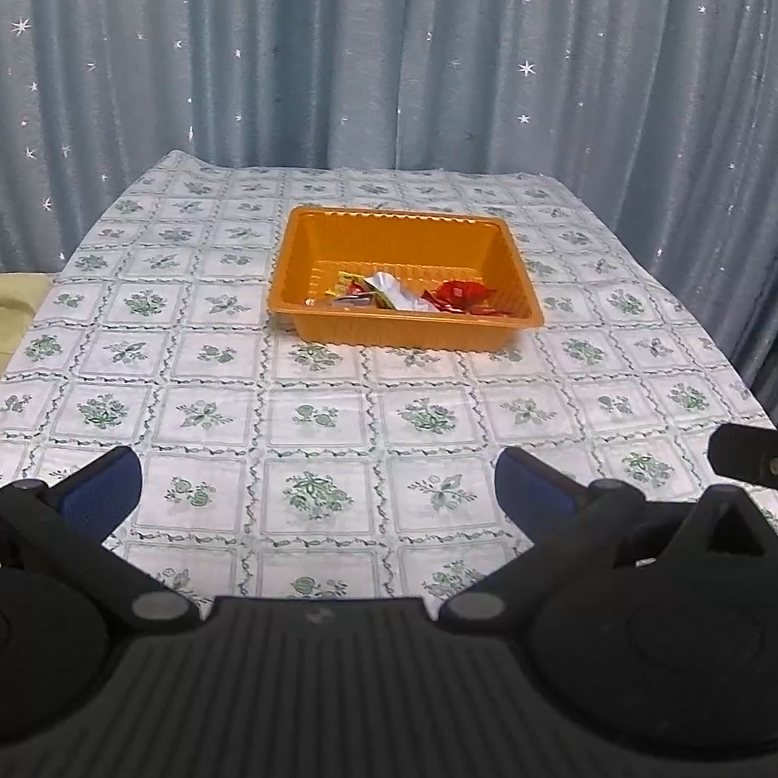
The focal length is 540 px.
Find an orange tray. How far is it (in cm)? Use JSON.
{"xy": [423, 249], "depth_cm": 67.1}
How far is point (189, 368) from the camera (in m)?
0.53
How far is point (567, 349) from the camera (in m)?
0.56
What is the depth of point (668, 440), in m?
0.44
